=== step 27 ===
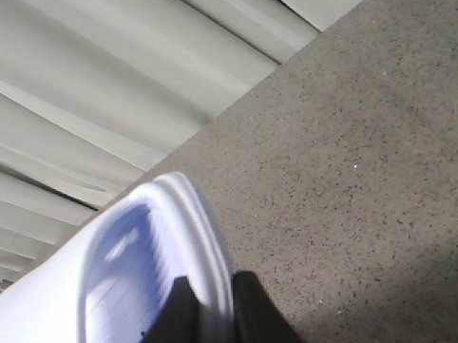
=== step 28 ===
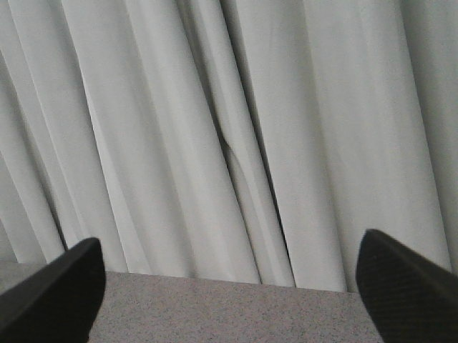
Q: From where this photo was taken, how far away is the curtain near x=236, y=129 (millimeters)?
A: 636
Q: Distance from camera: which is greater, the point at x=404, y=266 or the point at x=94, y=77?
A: point at x=94, y=77
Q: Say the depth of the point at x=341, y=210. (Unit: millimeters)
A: 625
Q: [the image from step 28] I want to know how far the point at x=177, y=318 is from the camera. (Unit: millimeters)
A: 669
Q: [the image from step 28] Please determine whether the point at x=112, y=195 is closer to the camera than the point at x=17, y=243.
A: yes
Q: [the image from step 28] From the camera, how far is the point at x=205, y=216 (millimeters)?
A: 742
